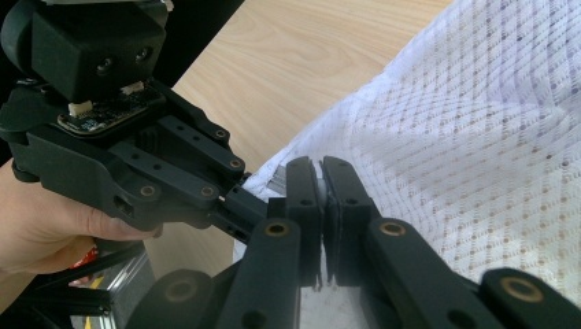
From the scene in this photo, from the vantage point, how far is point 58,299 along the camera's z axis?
116.4cm

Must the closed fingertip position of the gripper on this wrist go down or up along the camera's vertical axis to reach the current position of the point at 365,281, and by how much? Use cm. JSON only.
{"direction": "down", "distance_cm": 2.3}

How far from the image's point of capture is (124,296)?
1.32m

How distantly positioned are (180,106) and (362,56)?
158mm

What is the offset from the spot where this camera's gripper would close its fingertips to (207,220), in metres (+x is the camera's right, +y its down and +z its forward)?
(-0.042, 0.016, 0.009)

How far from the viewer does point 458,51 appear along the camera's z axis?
168mm

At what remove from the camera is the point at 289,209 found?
7.6cm

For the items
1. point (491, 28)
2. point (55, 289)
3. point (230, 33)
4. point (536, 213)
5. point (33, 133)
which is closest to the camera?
point (33, 133)

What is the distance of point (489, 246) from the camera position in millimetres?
139

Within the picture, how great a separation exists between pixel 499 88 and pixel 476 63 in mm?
19

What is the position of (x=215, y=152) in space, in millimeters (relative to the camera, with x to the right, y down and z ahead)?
(-36, -5, 144)

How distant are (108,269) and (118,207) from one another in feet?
5.26

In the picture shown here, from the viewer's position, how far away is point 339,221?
0.249 ft

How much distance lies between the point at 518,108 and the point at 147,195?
6.82 inches

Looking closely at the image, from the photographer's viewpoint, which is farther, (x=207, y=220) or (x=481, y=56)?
(x=481, y=56)

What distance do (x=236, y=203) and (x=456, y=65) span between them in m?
0.14

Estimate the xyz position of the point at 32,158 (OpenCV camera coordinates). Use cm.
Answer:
(-9.7, -0.2, 11.1)

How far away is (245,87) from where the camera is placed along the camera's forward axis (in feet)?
1.05

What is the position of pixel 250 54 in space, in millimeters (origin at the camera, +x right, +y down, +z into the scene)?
(-46, -127, 342)

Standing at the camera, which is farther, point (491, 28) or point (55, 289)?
point (55, 289)

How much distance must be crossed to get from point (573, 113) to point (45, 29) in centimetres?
21.5

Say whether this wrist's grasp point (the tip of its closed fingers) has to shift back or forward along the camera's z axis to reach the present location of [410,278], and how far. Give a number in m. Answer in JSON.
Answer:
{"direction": "back", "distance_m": 0.059}

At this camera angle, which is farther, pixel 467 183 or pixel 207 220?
pixel 467 183

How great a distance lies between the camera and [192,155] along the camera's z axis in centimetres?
14.5

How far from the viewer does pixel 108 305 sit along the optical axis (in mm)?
1299

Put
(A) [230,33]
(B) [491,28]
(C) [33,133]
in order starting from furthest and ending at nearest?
1. (A) [230,33]
2. (B) [491,28]
3. (C) [33,133]

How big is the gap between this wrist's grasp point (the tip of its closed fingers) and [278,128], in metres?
0.16
